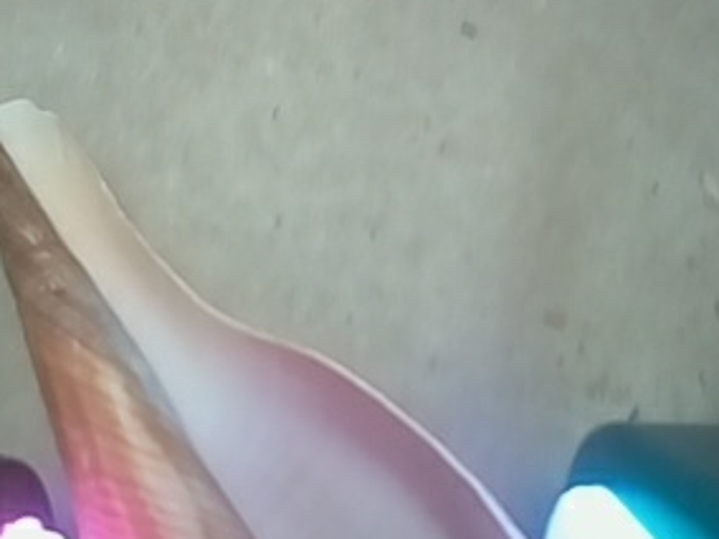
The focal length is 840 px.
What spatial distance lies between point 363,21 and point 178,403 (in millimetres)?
41

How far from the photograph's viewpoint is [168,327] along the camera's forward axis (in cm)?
7.6

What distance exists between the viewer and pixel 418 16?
83mm

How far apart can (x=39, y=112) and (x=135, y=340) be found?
0.024 metres

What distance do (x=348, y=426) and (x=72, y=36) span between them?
0.046 m

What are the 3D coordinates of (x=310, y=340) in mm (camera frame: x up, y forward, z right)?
(-7, 77, -4)

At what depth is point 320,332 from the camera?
0.077 m

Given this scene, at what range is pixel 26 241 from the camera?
7.4 cm

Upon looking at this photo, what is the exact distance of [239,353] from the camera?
76 millimetres

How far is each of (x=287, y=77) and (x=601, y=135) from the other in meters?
0.031

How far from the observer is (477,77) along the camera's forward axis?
0.270 ft

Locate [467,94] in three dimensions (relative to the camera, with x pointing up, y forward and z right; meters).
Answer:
(0.017, 0.082, 0.011)

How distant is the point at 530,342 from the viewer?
0.078 meters

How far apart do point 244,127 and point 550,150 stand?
0.097ft

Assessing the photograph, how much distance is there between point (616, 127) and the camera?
3.24 inches

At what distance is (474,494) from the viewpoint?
0.247 ft

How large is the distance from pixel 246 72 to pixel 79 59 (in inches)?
0.65

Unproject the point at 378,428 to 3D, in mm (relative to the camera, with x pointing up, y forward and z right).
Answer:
(-14, 76, 2)
